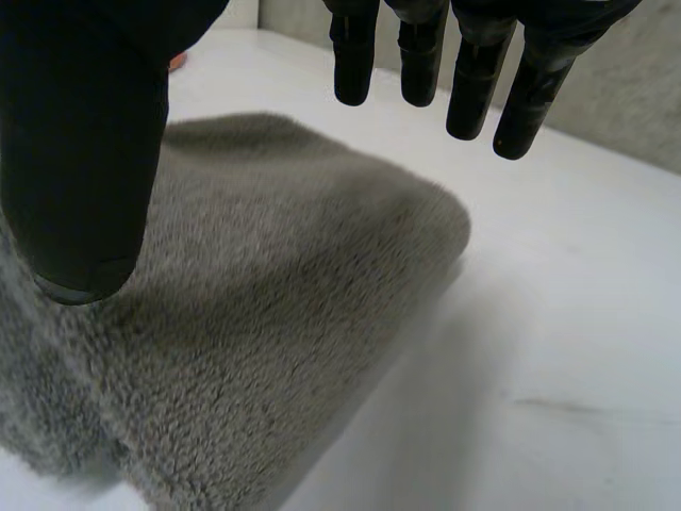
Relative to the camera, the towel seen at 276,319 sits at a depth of 6.4 inches.
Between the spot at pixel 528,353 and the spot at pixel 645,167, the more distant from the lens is the spot at pixel 645,167.
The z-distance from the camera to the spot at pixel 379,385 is 7.4 inches.
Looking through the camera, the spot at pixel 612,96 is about 21.7 inches away.
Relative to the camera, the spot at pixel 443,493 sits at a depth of 6.0 inches.
